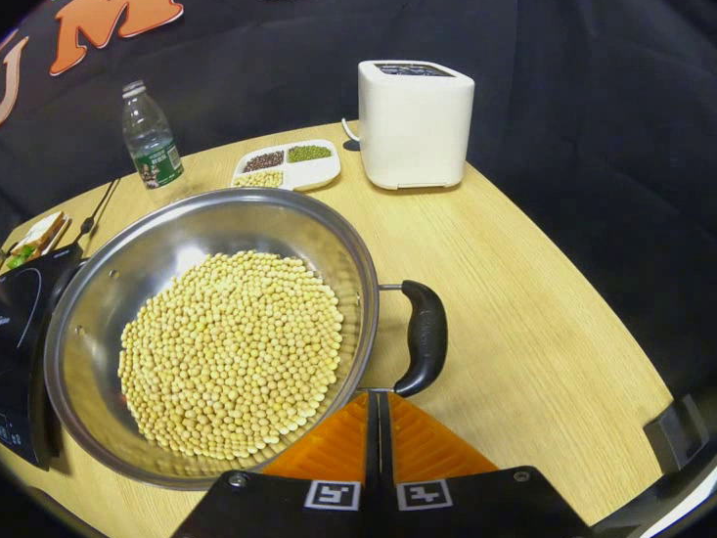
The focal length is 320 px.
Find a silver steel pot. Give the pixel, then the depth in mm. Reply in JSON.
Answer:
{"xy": [157, 263], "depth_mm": 254}

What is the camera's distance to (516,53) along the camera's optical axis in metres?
0.50

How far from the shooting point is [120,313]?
223 millimetres

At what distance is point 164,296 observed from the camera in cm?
24.5

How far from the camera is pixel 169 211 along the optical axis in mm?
251

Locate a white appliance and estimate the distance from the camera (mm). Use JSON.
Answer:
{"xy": [415, 124], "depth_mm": 289}

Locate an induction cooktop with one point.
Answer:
(10, 342)

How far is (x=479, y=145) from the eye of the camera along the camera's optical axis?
2.249 feet

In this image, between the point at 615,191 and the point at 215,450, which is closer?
the point at 215,450

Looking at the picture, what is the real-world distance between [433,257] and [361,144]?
22.2 centimetres

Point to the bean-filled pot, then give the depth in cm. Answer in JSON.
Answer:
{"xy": [211, 336], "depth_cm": 22.0}

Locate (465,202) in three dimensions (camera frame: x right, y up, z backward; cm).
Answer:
(12.4, 8.7, -34.3)

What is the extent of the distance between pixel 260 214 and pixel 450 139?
0.714ft

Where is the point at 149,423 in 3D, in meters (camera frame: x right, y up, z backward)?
(-0.153, -0.127, -0.162)

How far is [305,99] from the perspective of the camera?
0.57 m

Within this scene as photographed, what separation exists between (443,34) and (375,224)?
60.2 centimetres

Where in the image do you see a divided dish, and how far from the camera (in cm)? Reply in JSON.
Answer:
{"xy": [288, 165], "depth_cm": 40.4}

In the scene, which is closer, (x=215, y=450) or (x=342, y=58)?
(x=215, y=450)

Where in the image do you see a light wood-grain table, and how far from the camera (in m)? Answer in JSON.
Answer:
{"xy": [529, 332], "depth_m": 0.219}

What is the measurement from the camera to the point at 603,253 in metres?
0.55

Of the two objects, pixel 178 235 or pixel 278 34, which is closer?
pixel 178 235

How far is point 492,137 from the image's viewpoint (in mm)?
670

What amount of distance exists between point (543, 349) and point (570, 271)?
0.11 meters
